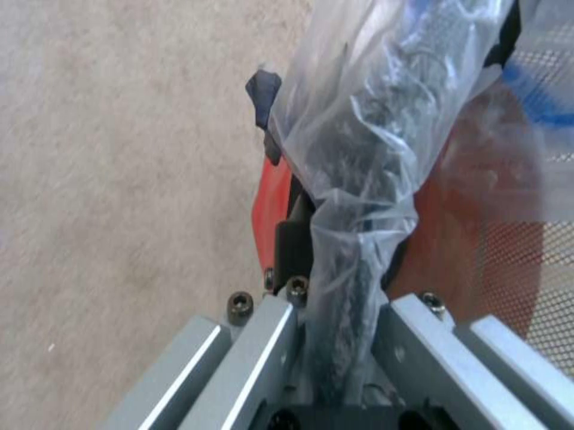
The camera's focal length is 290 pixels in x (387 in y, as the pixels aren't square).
Estimate the distance from the camera to the surface at (x=231, y=254). I need it in millimeters.
Its depth is about 415 mm.
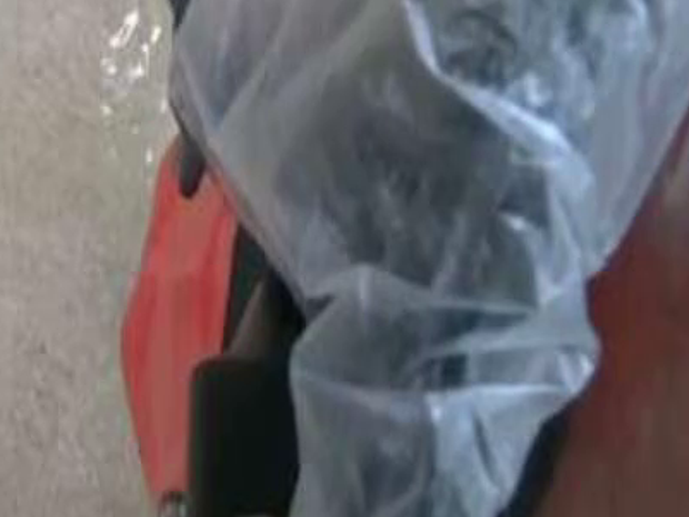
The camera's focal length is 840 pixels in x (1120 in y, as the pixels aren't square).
Estimate the distance from the camera to the surface at (x=66, y=36). I need it in millimeters.
Its depth is about 412 mm.
